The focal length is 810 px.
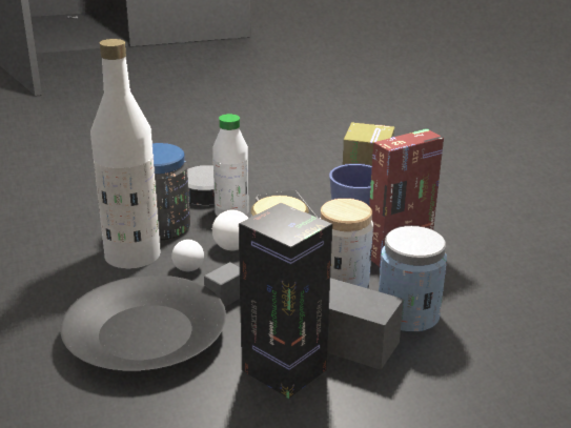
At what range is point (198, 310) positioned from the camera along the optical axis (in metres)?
1.014

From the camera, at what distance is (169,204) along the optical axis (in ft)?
3.794

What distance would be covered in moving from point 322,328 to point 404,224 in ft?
0.907

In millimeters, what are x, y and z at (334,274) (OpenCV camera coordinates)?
(62, 77, 1021)

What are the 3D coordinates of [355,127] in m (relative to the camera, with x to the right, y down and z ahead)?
(0.109, -0.133, 1.255)

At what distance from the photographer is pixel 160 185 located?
1138 millimetres

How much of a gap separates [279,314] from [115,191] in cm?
33.3

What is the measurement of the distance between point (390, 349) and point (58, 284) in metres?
0.447

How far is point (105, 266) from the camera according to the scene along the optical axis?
112.2 centimetres

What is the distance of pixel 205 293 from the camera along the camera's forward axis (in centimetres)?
102.9

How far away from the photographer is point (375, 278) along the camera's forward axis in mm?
1101

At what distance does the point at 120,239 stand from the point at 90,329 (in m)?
0.156

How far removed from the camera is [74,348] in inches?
36.58

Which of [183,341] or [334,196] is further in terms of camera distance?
[334,196]

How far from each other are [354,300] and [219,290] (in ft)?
0.597

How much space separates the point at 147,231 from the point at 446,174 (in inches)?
21.76

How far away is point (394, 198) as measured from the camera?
1.080 meters

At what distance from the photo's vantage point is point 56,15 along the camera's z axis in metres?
2.215

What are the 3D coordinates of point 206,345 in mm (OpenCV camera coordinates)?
(-90, 150, 932)
